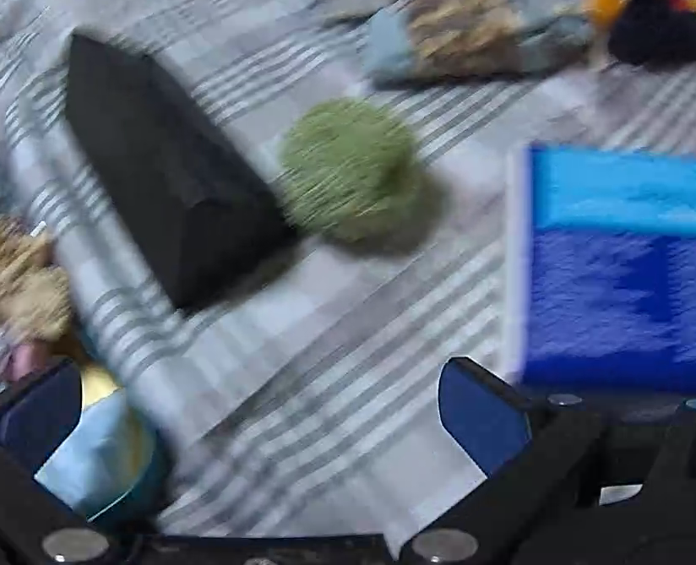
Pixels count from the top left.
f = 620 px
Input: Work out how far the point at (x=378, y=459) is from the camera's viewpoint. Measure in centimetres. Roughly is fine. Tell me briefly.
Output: The distance from the camera to the point at (x=378, y=459) is 24 cm.
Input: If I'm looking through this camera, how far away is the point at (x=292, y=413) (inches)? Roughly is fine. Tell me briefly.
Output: Seen from the camera, the point at (x=292, y=413) lies at a depth of 10 in.
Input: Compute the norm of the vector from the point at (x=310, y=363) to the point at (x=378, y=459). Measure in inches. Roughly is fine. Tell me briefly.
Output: The estimated distance from the point at (x=378, y=459) to the point at (x=310, y=363) is 2 in.
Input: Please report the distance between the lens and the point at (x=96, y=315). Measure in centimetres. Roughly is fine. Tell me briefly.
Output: The range from the camera to the point at (x=96, y=315) is 28 cm.
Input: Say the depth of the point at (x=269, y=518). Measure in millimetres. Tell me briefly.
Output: The point at (x=269, y=518) has a depth from the camera of 241 mm.
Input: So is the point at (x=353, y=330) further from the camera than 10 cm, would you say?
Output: Yes.
